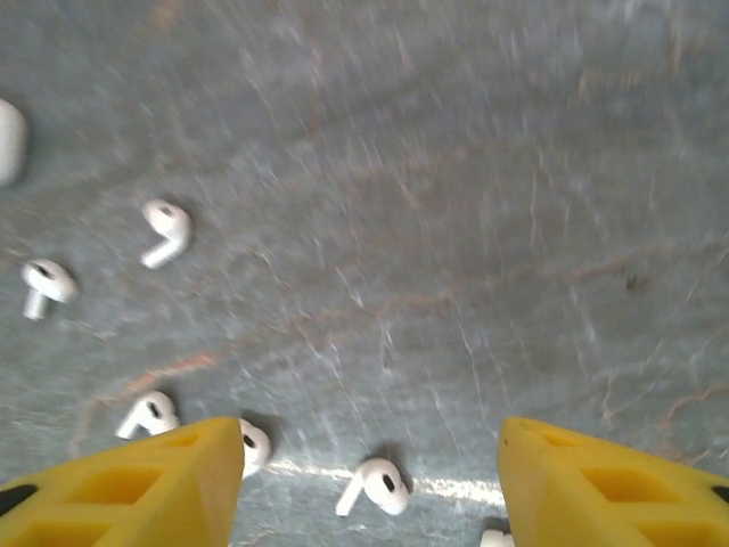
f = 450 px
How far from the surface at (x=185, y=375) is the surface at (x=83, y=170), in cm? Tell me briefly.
Somewhere around 11.8 cm.

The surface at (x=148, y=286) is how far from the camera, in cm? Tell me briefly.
Approximately 21.3 cm.

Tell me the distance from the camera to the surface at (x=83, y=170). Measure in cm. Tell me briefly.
Its depth is about 22.5 cm.

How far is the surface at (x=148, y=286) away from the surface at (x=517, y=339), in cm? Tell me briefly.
Best guess: 17.0 cm.

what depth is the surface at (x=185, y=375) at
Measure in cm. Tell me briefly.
That's 20.7 cm.

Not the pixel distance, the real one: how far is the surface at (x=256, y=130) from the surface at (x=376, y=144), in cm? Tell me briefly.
Somewhere around 5.6 cm.

